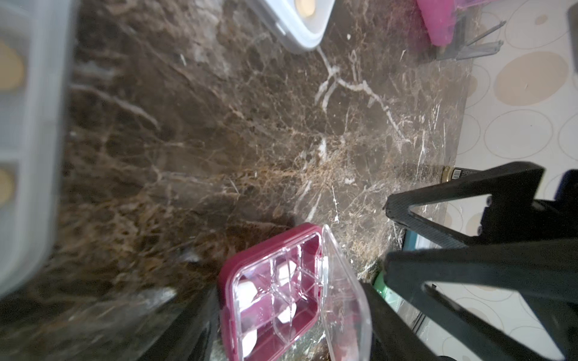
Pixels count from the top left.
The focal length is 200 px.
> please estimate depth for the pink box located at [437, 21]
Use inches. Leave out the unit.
8.8
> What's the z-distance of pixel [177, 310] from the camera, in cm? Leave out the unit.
9.1
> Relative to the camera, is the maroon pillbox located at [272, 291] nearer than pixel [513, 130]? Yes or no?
yes
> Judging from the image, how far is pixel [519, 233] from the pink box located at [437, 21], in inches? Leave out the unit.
8.8
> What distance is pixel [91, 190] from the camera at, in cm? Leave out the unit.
6.6
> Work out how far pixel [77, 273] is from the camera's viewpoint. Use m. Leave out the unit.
0.067
